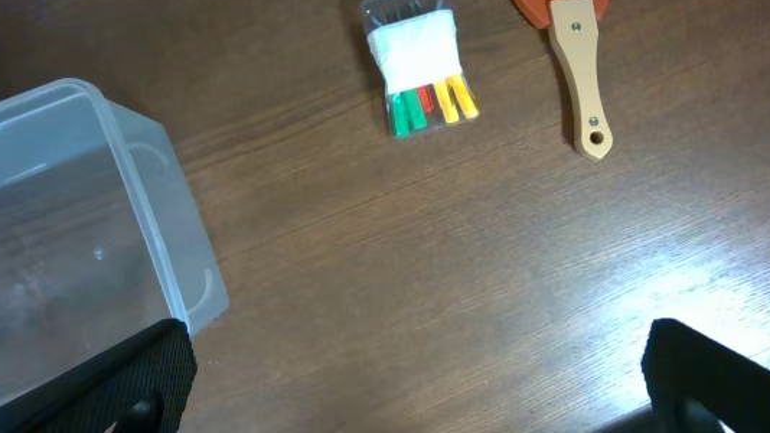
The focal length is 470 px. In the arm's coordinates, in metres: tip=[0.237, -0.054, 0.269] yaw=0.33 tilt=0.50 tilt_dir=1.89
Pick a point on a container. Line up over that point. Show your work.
Container: pixel (87, 260)
Where the gripper would land: (411, 240)
Gap right in the picture ≈ -0.263 m
Gap up in the picture ≈ -0.018 m
Picture right, in the arm's axes = (cos(yaw), sin(yaw)) = (cos(0.33), sin(0.33)) = (0.946, 0.324)
Picture up, in the arm's axes = (-sin(yaw), cos(yaw)) = (-0.324, 0.946)
Move = gap right × picture right + gap up × picture up = -0.263 × (0.946, 0.324) + (-0.018) × (-0.324, 0.946) = (-0.243, -0.102) m
Target = tip + move = (0.237, -0.054) + (-0.243, -0.102) = (-0.006, -0.156) m
Length of the move = √((-0.243)² + (-0.102)²) = 0.264 m
Lined up before the move (within 0.02 m)? 0.264 ≥ 0.02, so no
